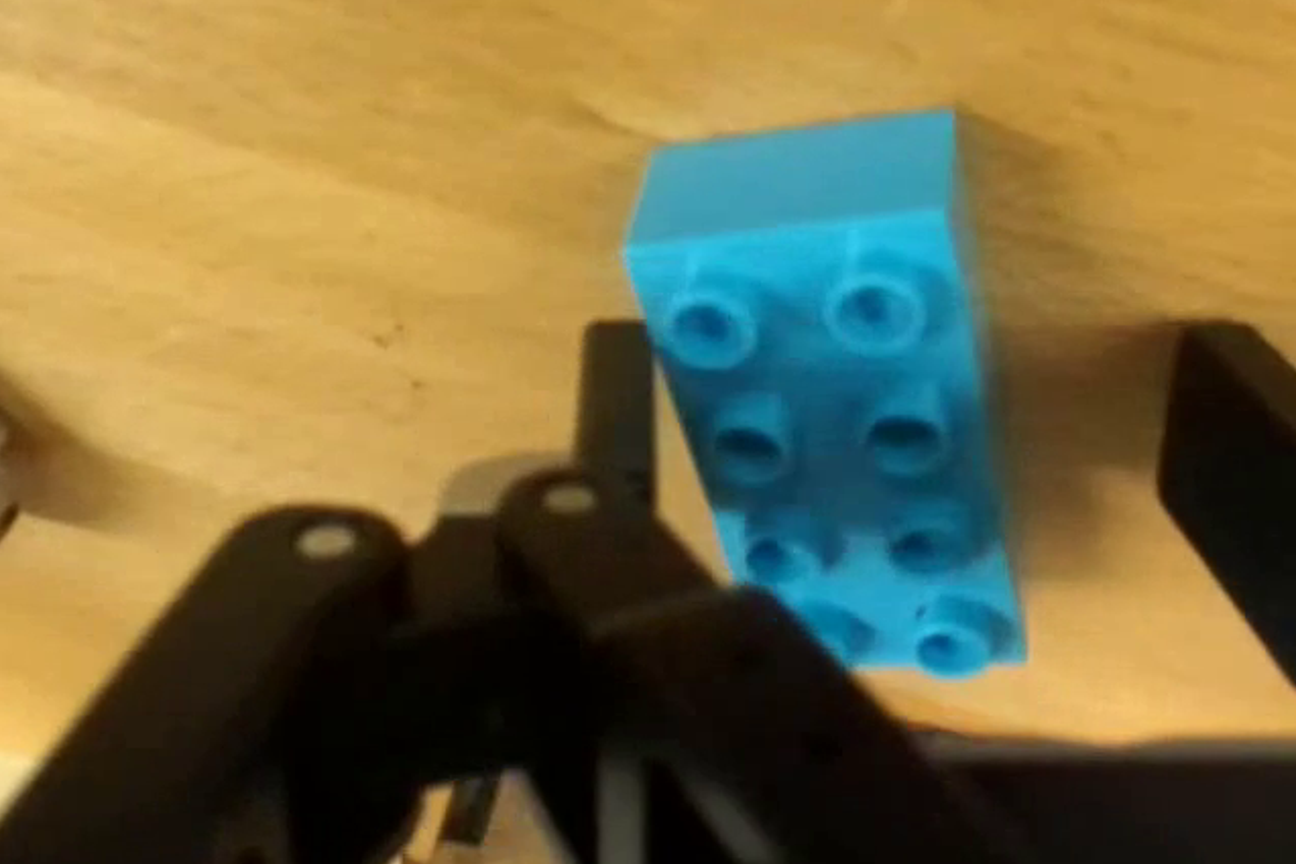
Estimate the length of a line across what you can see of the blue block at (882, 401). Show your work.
True size: about 3.2 cm
Edges: (684, 430), (990, 386)
Size in the image = sqrt((990 - 684)^2 + (430 - 386)^2) = 309 px
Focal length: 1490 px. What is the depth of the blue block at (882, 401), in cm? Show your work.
Distance from the camera = focal length * true size / size in the image = 1490 * 3.2 / 309 = 15.4 cm
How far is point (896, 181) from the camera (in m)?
0.15
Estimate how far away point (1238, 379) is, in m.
0.15
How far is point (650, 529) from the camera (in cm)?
11.9
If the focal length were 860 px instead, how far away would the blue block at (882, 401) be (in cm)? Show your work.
Distance from the camera = focal length * true size / size in the image = 860 * 3.2 / 309 = 8.9 cm
